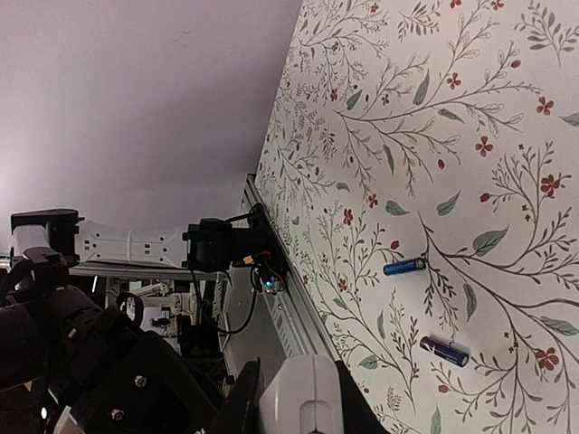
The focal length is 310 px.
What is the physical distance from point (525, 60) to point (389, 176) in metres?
0.163

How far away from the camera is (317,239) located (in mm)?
403

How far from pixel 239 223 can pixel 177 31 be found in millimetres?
449

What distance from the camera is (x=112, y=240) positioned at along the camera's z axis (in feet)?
1.416

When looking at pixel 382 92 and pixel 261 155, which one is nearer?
pixel 382 92

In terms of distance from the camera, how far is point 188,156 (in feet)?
2.150

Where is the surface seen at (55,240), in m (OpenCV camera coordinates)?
(-0.371, 0.040, 0.389)

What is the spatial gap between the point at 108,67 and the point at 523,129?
2.171ft

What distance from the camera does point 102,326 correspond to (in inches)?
5.18

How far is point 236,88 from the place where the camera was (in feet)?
1.973

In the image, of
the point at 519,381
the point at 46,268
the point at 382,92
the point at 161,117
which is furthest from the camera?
the point at 161,117

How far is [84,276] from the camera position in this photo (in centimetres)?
67.9

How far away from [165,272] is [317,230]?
538 millimetres

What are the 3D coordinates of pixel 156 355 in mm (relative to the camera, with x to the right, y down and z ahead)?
(-64, 67, 127)

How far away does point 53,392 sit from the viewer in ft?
0.342

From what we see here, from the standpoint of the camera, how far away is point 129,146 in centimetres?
59.8

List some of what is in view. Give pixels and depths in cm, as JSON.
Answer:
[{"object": "bright blue battery", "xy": [404, 266], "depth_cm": 24.2}, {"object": "floral cloth", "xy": [434, 108], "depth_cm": 22.7}, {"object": "dark battery", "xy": [445, 350], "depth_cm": 19.4}]

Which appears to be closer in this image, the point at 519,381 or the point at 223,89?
the point at 519,381
